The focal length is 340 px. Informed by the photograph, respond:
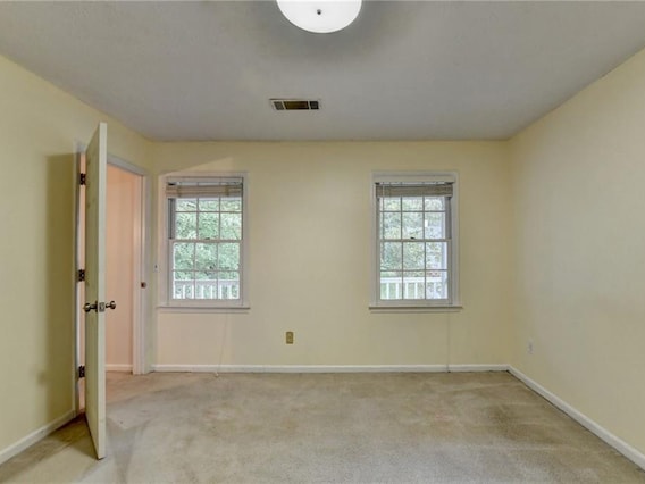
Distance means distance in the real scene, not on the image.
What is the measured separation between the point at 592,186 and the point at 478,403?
184 cm

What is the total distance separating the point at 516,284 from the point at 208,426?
3.04 meters

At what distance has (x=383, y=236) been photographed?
360 centimetres

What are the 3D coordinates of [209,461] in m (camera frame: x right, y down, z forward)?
(-0.66, 1.29, 2.02)

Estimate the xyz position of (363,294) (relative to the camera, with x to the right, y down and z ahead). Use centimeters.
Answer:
(43, 55, 353)

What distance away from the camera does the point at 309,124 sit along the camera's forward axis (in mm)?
3064

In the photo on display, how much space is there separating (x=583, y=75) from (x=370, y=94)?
137 centimetres

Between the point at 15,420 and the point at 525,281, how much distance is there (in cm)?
401

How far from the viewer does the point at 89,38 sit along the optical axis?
183cm

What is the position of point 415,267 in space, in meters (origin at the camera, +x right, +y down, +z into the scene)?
(0.98, 0.27, 3.60)

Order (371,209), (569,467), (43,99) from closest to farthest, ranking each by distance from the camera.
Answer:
(569,467) < (43,99) < (371,209)

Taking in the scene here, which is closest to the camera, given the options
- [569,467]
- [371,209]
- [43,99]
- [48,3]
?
[48,3]

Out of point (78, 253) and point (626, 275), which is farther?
point (78, 253)

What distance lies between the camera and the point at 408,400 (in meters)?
2.83

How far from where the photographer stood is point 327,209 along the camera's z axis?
3554 millimetres

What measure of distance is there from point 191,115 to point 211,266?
1523 mm

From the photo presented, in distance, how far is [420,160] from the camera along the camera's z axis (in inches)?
140

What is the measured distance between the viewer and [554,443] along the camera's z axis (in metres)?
2.17

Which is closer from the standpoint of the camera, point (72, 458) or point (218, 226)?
point (72, 458)

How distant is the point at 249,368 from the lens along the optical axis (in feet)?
11.6

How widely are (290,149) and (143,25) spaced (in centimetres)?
193

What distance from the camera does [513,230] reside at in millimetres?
3437

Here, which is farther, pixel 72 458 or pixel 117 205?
pixel 117 205
